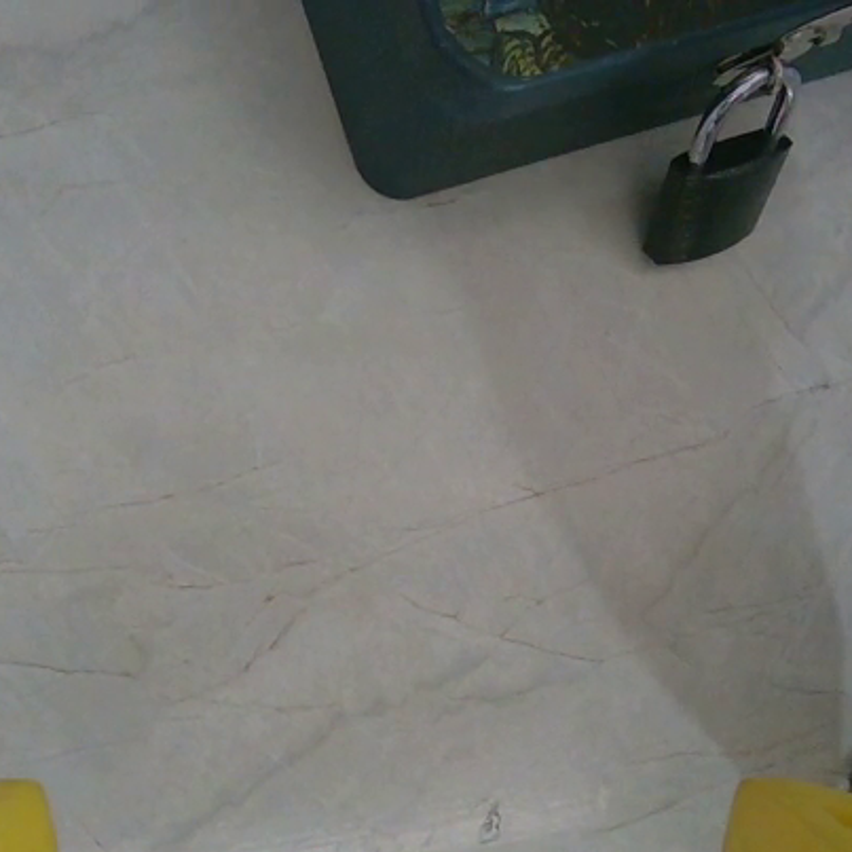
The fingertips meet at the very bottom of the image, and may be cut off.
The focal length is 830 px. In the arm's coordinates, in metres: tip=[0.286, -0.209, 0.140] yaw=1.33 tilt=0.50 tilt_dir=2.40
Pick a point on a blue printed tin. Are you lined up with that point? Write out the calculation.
Blue printed tin: at (567, 85)
Where the gripper would land: (264, 638)
Error right in the image ≈ 0.045 m
Error up in the image ≈ 0.108 m
Image right, in the arm's axes = (cos(yaw), sin(yaw)) = (cos(1.33), sin(1.33)) = (0.238, 0.971)
Image up, in the arm's axes = (-sin(yaw), cos(yaw)) = (-0.971, 0.238)
Move = error right * image right + error up * image up = 0.045 * (0.238, 0.971) + 0.108 * (-0.971, 0.238) = (-0.094, 0.069) m
Goal = tip + move = (0.286, -0.209) + (-0.094, 0.069) = (0.192, -0.140) m
Distance to move = sqrt((-0.094)^2 + 0.069^2) = 0.117 m
Lined up (within 0.02 m)? 0.117 >= 0.02, so no
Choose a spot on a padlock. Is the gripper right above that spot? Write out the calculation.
Padlock: at (717, 178)
Where the gripper would land: (264, 638)
Error right in the image ≈ 0.105 m
Error up in the image ≈ 0.111 m
Image right, in the arm's axes = (cos(yaw), sin(yaw)) = (cos(1.33), sin(1.33)) = (0.238, 0.971)
Image up, in the arm's axes = (-sin(yaw), cos(yaw)) = (-0.971, 0.238)
Move = error right * image right + error up * image up = 0.105 * (0.238, 0.971) + 0.111 * (-0.971, 0.238) = (-0.083, 0.128) m
Goal = tip + move = (0.286, -0.209) + (-0.083, 0.128) = (0.203, -0.081) m
Distance to move = sqrt((-0.083)^2 + 0.128^2) = 0.153 m
Lined up (within 0.02 m)? 0.153 >= 0.02, so no
